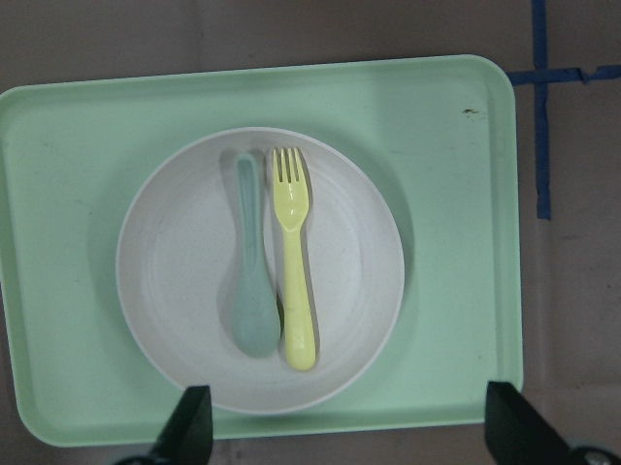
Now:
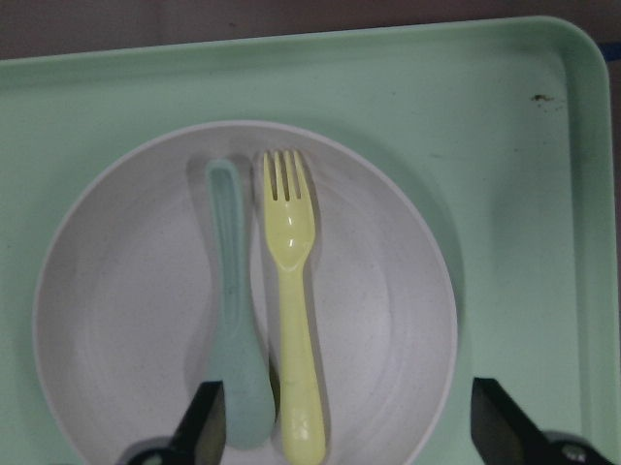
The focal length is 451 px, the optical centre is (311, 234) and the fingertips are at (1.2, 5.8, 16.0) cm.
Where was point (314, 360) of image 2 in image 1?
[308, 294]
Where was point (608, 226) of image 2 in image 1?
[514, 203]
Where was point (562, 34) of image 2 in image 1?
[482, 67]
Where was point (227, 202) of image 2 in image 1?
[248, 183]
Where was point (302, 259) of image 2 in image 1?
[299, 223]
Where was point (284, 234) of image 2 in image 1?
[287, 206]
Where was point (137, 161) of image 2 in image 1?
[187, 155]
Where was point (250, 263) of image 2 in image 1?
[263, 226]
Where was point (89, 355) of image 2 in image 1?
[151, 289]
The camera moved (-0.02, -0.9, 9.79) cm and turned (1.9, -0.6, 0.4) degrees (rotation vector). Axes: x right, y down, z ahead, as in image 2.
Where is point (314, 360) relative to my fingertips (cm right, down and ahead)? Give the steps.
In image 1: (308, 294)
Lens distortion: small
With the camera's turn undone = (308, 294) rotated by (-1.9, 0.6, -0.4) degrees = (313, 309)
Shift in y = 309 - 360 = -51 px
Pixels from centre = 309 - 234 = 75 px
Depth = (focal length × move down - pixels from centre × move ahead) / shift = (451 × (-0.9) - 75 × 9.79) / (-51) = (-405.9 - 734.25) / (-51) = -1140.15 / (-51) = 22.4 cm
Right of the camera = (x - centre x) × depth / focal length = (314 - 311) × 22.4 / 451 = 0.1 cm
Down from the camera = (y - centre y) × depth / focal length = (360 - 234) × 22.4 / 451 = 6.3 cm
From the fingertips = (right, down, depth) - fingertips = (0.1, 6.3, 22.4) - (1.2, 5.8, 16.0) = (-1.1, 0.5, 6.4) cm
Between the fingers? no
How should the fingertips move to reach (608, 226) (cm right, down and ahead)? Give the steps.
In image 1: (514, 203)
Lens distortion: small
With the camera's turn undone = (514, 203) rotated by (-1.9, 0.6, -0.4) degrees = (519, 216)
Shift in x = 519 - 608 = -89 px
Pixels from centre = 519 - 311 = 208 px
Depth = (focal length × move right - pixels from centre × move ahead) / shift = (451 × (-0.02) - 208 × 9.79) / (-89) = (-9.02 - 2036.32) / (-89) = -2045.34 / (-89) = 23.0 cm
Right of the camera = (x - centre x) × depth / focal length = (608 - 311) × 23.0 / 451 = 15.1 cm
Down from the camera = (y - centre y) × depth / focal length = (226 - 234) × 23.0 / 451 = -0.4 cm
From the fingertips = (right, down, depth) - fingertips = (15.1, -0.4, 23.0) - (1.2, 5.8, 16.0) = (13.9, -6.2, 7.0) cm
Between the fingers? no
